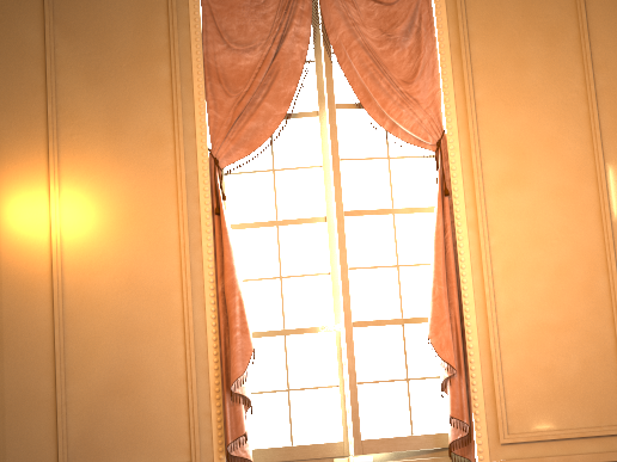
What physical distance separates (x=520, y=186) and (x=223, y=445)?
81.8 inches

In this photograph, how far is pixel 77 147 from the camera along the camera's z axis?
18.8 feet

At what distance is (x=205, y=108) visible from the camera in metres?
5.92

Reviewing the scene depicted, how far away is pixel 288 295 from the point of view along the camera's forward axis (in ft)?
19.5

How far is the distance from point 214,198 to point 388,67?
3.98 ft

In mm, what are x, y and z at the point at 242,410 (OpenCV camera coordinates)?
(-342, 934, 5540)

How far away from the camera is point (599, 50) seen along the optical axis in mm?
5494

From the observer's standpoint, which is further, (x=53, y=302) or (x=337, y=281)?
(x=337, y=281)

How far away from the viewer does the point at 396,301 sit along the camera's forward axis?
582cm

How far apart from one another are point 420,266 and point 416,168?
56cm

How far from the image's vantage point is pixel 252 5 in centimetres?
603

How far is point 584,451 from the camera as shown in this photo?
5228mm

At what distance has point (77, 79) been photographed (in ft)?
19.1

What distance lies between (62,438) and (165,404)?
20.9 inches

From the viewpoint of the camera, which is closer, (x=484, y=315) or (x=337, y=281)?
(x=484, y=315)

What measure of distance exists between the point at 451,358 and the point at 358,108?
1545 mm

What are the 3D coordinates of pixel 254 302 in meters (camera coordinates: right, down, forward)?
(-0.30, 0.40, 5.96)

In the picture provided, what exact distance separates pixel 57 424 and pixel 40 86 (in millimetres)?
1767

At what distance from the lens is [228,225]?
575 cm

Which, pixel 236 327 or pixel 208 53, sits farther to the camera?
pixel 208 53

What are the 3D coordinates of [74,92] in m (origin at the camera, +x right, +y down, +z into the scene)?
(-1.23, -0.73, 5.79)
